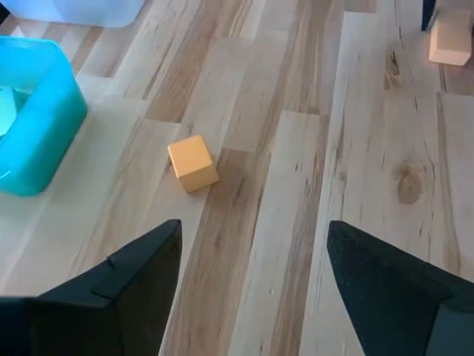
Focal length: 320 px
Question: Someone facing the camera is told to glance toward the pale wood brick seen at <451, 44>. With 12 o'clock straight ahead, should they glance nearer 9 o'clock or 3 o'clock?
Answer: 9 o'clock

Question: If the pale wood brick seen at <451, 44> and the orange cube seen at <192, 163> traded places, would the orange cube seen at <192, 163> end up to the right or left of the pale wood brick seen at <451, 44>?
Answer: Right

